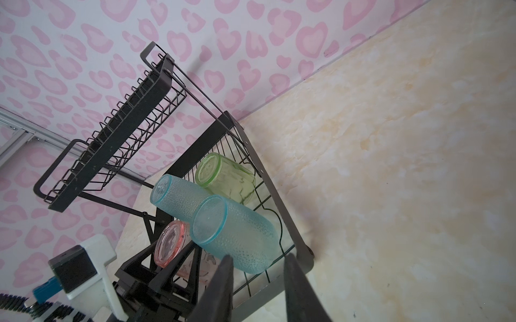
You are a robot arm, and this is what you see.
Input: Which way does the pink cup at pixel 170,245 travel if it's shoved outward, away from the photo's middle, right or left?
[a] left
[b] right
Output: a
Input: Measured horizontally, which side edge of the photo is a shorter distance from the pink cup at pixel 170,245: right or left?
[a] right
[b] left
Output: b
